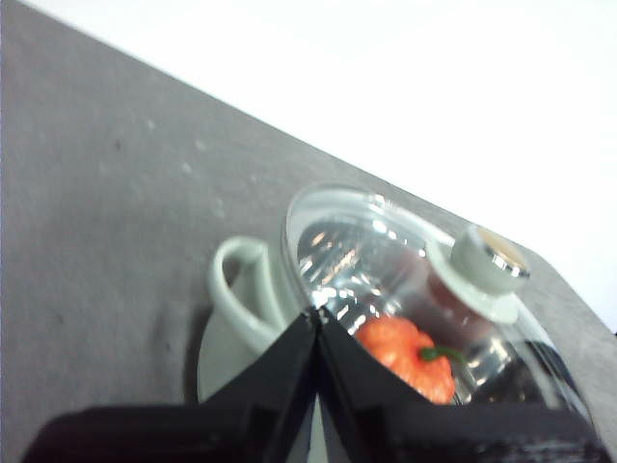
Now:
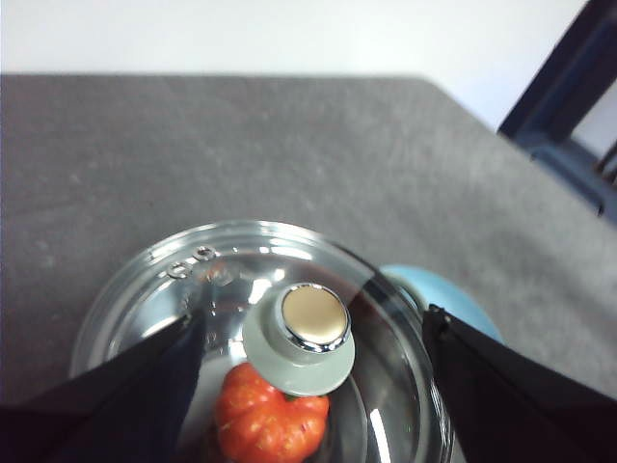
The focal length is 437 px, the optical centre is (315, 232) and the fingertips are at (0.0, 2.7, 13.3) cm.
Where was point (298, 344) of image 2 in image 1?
[489, 256]
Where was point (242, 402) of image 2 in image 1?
[382, 333]
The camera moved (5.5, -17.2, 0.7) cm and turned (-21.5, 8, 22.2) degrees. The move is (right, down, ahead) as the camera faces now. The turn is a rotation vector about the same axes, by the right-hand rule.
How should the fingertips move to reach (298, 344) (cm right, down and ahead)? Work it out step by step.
Same point in image 1: (489, 256)
Lens distortion: small
Corrected for the turn = (489, 256) rotated by (21.5, -8, -22.2) degrees = (397, 34)
Parallax in y = 34 - 344 = -310 px
Pixels from centre = 34 - 232 = -198 px
Depth = (focal length * move down - pixels from centre * move ahead) / parallax = (437 * (-17.2) - (-198) * 0.7) / (-310) = (-7516.4 - (-138.6)) / (-310) = -7377.8 / (-310) = 23.8 cm
Right of the camera = (x - centre x) * depth / focal length = (298 - 315) * 23.8 / 437 = -0.9 cm
Down from the camera = (y - centre y) * depth / focal length = (344 - 232) * 23.8 / 437 = 6.1 cm
From the fingertips = (right, down, depth) - fingertips = (-0.9, 6.1, 23.8) - (0.0, 2.7, 13.3) = (-0.9, 3.4, 10.5) cm
Between the fingers? no
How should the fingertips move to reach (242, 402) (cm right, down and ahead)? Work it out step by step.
Same point in image 1: (382, 333)
Lens distortion: small
Corrected for the turn = (382, 333) rotated by (21.5, -8, -22.2) degrees = (322, 150)
Parallax in y = 150 - 402 = -252 px
Pixels from centre = 150 - 232 = -82 px
Depth = (focal length * move down - pixels from centre * move ahead) / parallax = (437 * (-17.2) - (-82) * 0.7) / (-252) = (-7516.4 - (-57.4)) / (-252) = -7459 / (-252) = 29.6 cm
Right of the camera = (x - centre x) * depth / focal length = (242 - 315) * 29.6 / 437 = -4.9 cm
Down from the camera = (y - centre y) * depth / focal length = (402 - 232) * 29.6 / 437 = 11.5 cm
From the fingertips = (right, down, depth) - fingertips = (-4.9, 11.5, 29.6) - (0.0, 2.7, 13.3) = (-4.9, 8.8, 16.3) cm
Between the fingers? no
